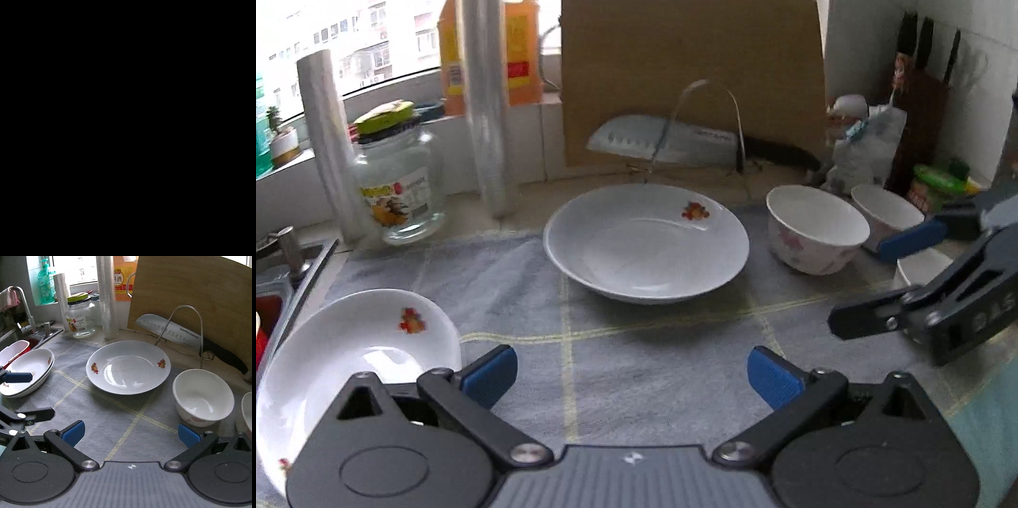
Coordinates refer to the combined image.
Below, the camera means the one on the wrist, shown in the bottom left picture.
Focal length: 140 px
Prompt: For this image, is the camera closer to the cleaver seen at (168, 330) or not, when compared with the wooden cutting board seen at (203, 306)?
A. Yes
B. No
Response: B. No

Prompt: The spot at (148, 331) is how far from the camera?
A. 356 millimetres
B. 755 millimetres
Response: A. 356 millimetres

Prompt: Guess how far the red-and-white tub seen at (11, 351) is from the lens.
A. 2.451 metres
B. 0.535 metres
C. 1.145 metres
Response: B. 0.535 metres

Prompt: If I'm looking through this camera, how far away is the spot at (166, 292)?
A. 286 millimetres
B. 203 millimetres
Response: A. 286 millimetres

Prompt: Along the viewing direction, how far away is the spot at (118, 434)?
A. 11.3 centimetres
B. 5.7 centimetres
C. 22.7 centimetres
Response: C. 22.7 centimetres

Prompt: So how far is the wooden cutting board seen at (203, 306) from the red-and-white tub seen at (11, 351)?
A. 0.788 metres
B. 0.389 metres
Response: A. 0.788 metres

